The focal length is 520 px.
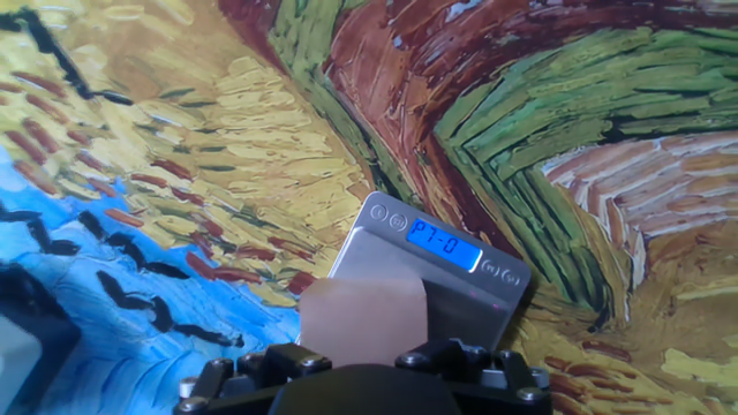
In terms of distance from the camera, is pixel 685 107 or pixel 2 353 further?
pixel 685 107

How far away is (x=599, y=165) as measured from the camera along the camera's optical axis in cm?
30.5

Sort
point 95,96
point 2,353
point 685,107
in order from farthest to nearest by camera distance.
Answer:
point 95,96
point 685,107
point 2,353

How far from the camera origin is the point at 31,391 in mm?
308

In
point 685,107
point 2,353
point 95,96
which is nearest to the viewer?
point 2,353

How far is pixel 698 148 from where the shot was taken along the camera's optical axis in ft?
0.989

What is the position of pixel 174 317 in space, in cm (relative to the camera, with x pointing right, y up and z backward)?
(-12.1, -7.0, -31.9)

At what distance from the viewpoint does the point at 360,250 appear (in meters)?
0.300

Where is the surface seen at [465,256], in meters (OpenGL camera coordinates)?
(0.053, -0.031, -0.299)

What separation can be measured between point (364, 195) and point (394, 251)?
4.0 cm

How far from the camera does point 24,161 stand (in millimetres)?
325

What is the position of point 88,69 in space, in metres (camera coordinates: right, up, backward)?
(-0.175, 0.082, -0.322)

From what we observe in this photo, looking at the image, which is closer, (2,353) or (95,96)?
(2,353)

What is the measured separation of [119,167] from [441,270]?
0.674 feet

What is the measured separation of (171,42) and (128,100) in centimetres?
4.5

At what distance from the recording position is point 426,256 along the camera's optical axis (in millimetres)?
299

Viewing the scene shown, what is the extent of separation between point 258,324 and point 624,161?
0.776 ft

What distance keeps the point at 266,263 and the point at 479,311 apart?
0.422ft

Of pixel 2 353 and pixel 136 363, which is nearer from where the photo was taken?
pixel 2 353

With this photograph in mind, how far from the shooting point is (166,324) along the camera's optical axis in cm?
32.0

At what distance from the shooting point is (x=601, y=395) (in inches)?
11.98

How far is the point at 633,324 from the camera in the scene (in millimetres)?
304

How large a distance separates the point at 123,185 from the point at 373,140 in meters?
0.156
